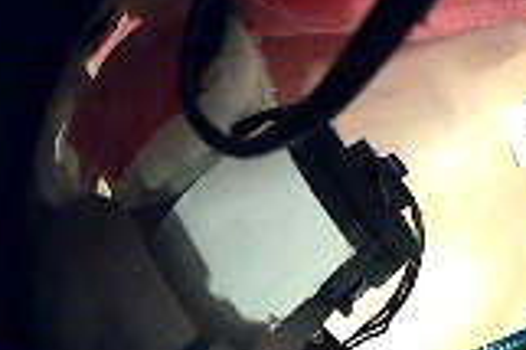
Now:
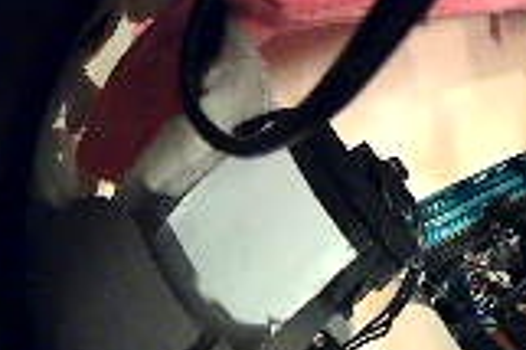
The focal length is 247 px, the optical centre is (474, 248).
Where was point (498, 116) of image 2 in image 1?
out of view
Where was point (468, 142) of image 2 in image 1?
out of view
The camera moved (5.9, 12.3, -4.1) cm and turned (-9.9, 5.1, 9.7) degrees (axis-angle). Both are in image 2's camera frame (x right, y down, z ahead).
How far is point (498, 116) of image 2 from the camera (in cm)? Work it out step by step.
In image 1: out of view, so can't triangulate
Depth ≈ 29.8 cm
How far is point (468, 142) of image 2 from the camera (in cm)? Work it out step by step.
In image 1: out of view, so can't triangulate
Depth ≈ 29.7 cm
